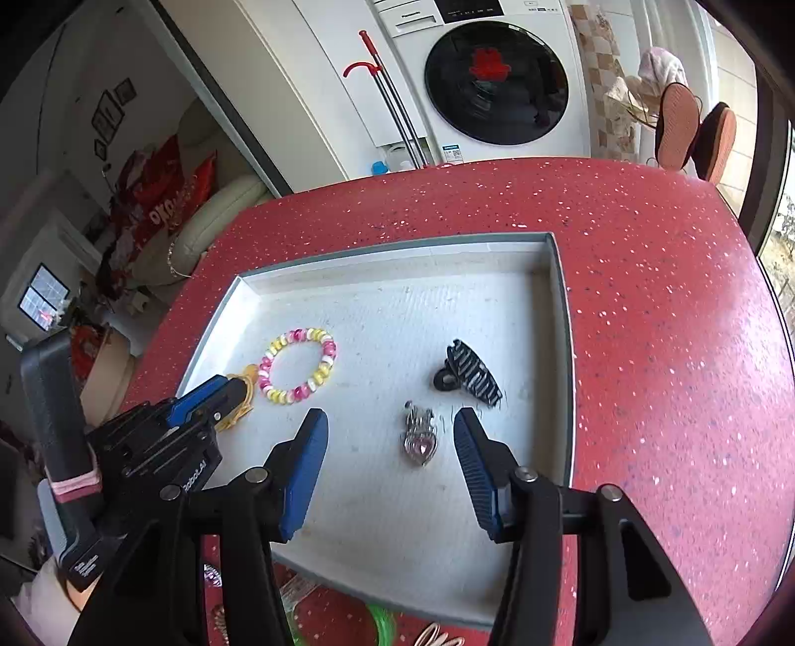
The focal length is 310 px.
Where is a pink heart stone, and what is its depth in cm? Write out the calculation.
Location: (421, 449)
Endpoints: (404, 448), (436, 448)
Size in pixels = 436 - 404 = 32 px
Physical size ≈ 1.7 cm
Distance from the camera = focal length × physical size / size in pixels = 310 × 1.7 / 32 = 16.5 cm
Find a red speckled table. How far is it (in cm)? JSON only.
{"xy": [645, 278], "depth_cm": 15.4}
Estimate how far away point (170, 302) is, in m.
1.354
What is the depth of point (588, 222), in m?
0.197
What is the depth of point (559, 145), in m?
0.815
